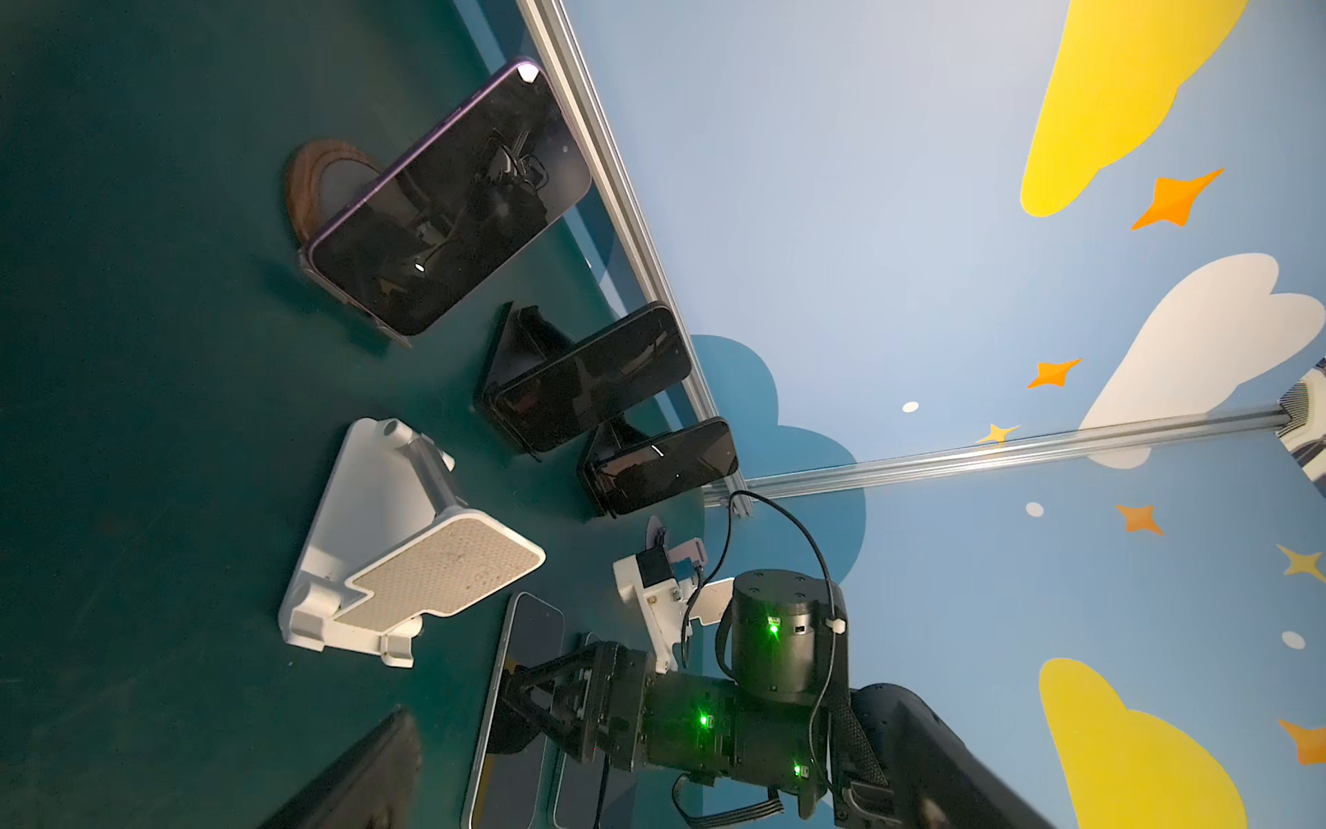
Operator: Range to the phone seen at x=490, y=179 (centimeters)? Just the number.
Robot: 23.0
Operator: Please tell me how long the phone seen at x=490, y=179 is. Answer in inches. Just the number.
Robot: 5.6
